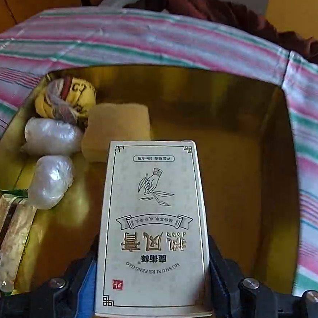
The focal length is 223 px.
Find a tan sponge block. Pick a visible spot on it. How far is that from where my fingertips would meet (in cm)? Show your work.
Where the fingertips would meet: at (154, 242), depth: about 12.9 cm
Tan sponge block: at (117, 127), depth: about 19.7 cm
Ahead = object depth - fingertip depth = 19.7 - 12.9 = 6.8 cm
Right of the fingertips: about -3.4 cm
Down from the fingertips: about -8.5 cm
Total distance = sqrt(ahead^2 + right^2 + down^2) = sqrt(6.8^2 + (-3.4)^2 + (-8.5)^2) = 11.4 cm
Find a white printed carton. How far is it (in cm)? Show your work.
Pixel: (154, 224)
Edges: (99, 230), (207, 230)
Span in pixels = 207 - 99 = 108 px
True span: about 5.3 cm
Distance = focal length * true span / span in pixels = 223 * 5.3 / 108 = 10.9 cm
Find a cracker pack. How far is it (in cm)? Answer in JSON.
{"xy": [6, 239], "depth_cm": 17.0}
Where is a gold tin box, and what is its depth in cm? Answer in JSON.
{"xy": [272, 153], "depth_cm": 19.0}
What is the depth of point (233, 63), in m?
0.268
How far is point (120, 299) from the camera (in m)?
0.086
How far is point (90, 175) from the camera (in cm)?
21.8
